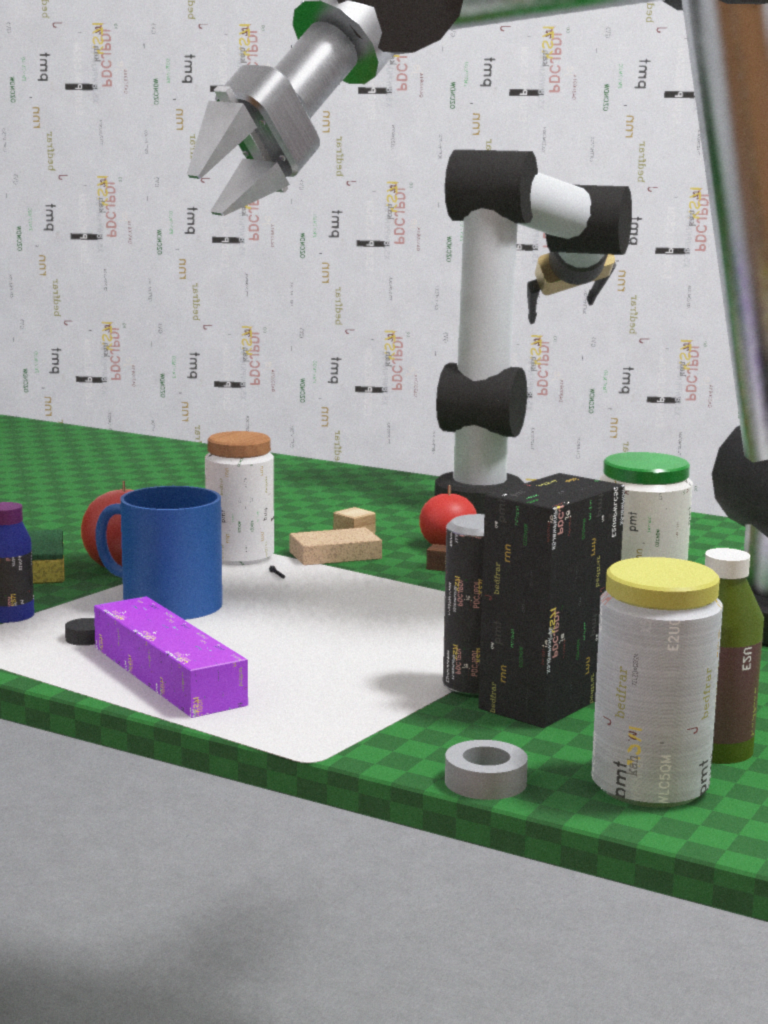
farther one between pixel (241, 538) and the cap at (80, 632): Pixel (241, 538)
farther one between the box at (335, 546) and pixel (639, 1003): Pixel (639, 1003)
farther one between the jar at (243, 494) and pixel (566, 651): The jar at (243, 494)
